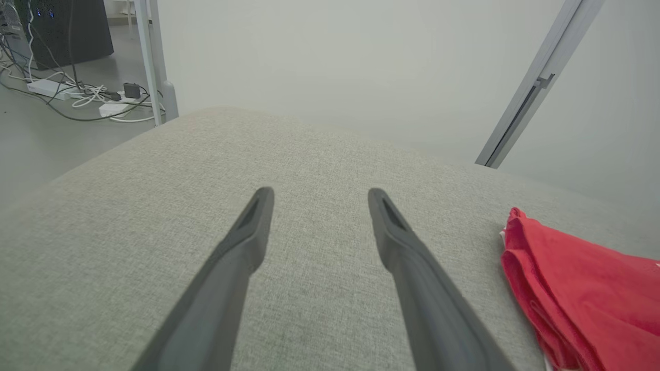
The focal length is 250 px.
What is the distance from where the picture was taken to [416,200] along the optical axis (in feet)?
0.919

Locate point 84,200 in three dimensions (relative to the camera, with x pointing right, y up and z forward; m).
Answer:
(-0.213, -0.020, 0.211)

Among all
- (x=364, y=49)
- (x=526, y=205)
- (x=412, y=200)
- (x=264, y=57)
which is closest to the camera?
(x=412, y=200)

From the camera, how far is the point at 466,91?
24.41 inches

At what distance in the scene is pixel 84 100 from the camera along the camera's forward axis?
1.179 m

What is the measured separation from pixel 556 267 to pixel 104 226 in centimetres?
35.7

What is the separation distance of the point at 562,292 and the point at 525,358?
0.058 m

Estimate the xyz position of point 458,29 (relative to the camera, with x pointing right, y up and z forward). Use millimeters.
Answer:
(290, 335, 557)

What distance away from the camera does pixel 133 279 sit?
0.529 feet

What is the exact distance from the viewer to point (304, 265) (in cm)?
18.9

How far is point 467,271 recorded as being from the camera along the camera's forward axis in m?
0.209

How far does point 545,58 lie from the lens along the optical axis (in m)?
0.545

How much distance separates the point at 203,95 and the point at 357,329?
862 mm

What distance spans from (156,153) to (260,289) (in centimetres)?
21.8

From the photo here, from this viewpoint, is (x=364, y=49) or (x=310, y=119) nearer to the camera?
(x=364, y=49)

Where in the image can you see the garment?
[577,288]

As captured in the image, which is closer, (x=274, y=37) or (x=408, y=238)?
(x=408, y=238)

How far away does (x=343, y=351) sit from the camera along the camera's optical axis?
0.482 ft
